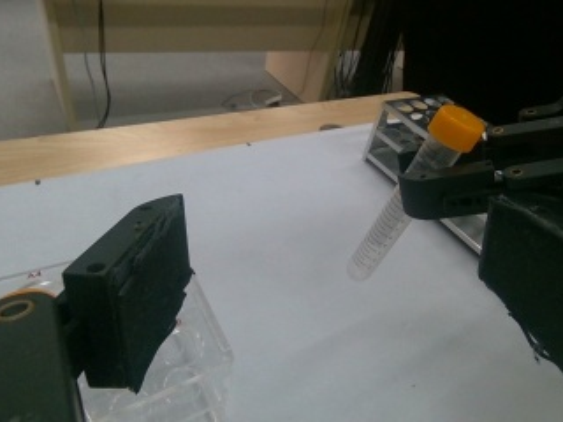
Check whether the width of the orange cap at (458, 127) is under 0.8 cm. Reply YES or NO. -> NO
